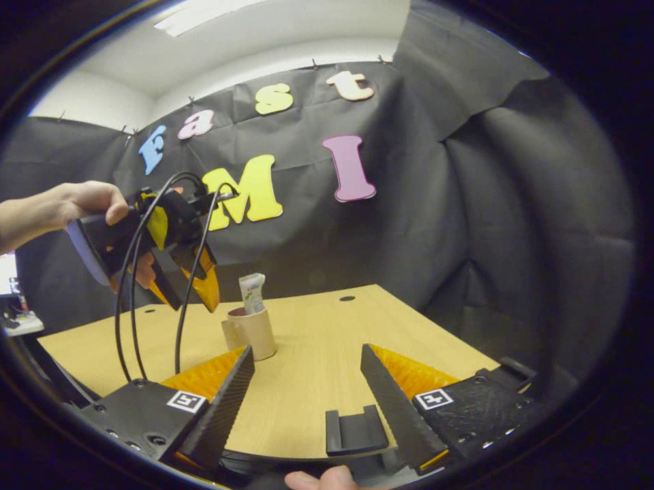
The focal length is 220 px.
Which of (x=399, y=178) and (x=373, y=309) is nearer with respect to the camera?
(x=373, y=309)

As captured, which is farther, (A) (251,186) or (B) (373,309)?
(A) (251,186)

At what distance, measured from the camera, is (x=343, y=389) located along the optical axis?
0.216m

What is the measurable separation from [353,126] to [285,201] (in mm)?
488

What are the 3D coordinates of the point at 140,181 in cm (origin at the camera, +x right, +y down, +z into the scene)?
(-118.5, -49.1, 96.4)

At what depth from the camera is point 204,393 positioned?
0.068 meters

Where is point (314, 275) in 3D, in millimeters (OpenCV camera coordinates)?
(-47, 134, 830)

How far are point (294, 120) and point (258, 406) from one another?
115.6 centimetres

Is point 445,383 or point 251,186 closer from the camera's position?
point 445,383

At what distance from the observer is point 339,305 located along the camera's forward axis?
0.607 meters

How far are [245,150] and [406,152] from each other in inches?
28.23

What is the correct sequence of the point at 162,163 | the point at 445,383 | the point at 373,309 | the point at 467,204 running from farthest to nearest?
the point at 162,163, the point at 467,204, the point at 373,309, the point at 445,383

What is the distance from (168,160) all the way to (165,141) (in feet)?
0.756

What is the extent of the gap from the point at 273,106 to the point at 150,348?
1266 mm

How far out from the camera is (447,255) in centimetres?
73.8

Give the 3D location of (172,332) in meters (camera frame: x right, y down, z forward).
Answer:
(-0.438, 0.284, 0.463)

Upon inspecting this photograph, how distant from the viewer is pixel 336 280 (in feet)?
2.708

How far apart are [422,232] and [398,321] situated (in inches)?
18.61

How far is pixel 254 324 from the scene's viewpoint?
0.326 metres

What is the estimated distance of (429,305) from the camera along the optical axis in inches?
29.63

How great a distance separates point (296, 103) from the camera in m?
0.903

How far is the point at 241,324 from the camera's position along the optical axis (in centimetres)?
31.8

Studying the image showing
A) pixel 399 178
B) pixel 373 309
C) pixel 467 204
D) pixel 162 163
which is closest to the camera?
pixel 373 309
